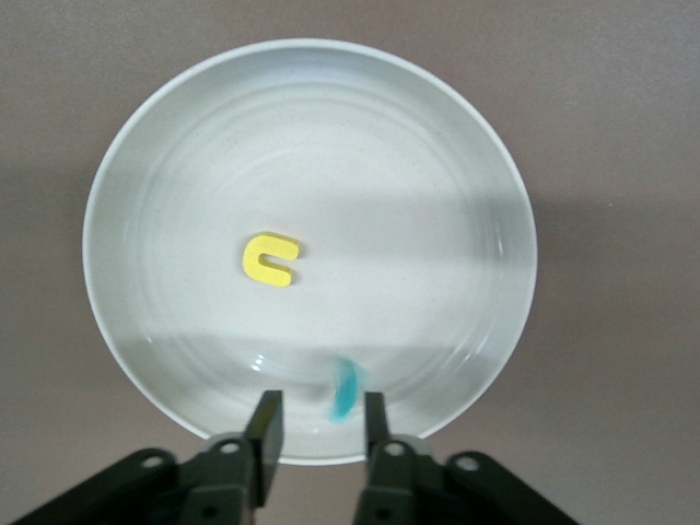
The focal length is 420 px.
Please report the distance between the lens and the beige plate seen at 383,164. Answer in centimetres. About 19.1 centimetres
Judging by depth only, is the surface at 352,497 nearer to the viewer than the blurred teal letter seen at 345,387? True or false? False
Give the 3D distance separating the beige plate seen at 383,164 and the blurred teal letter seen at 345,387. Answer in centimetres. About 11.6 centimetres
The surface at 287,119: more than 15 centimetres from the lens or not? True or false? True
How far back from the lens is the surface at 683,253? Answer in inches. About 8.3 inches
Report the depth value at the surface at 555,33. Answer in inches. About 7.0 inches
